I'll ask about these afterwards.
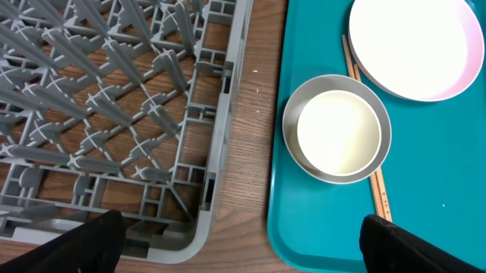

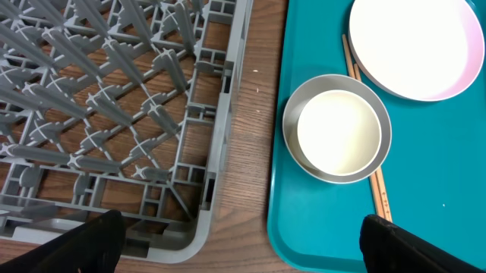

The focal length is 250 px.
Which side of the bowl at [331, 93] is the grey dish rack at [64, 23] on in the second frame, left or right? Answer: Left.
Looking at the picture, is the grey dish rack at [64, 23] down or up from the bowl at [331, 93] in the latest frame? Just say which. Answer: Up.
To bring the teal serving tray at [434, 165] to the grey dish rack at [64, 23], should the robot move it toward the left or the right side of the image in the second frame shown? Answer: Left.
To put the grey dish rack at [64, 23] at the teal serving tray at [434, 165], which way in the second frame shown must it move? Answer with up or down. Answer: Down.
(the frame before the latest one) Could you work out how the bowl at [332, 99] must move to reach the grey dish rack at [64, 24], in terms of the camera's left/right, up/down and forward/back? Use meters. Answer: Left by 0.293 metres; up by 0.101 metres; forward by 0.068 metres.
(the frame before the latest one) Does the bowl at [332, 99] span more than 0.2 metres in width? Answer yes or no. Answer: No.
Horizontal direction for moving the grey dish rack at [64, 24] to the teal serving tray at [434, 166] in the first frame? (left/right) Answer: Right.
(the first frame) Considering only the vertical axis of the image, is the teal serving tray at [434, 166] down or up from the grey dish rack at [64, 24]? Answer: Down.
